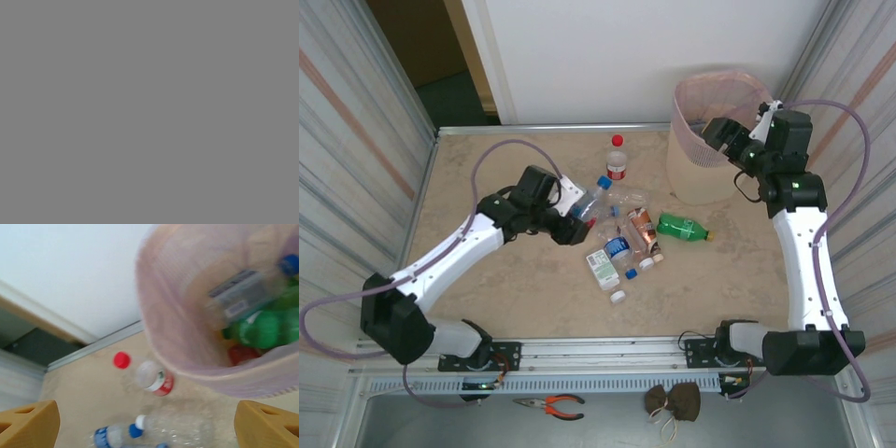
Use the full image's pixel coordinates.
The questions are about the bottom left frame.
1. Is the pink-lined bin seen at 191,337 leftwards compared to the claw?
no
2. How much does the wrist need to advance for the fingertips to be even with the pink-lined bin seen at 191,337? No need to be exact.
To be level with the pink-lined bin seen at 191,337, the gripper must still advance 19 cm.
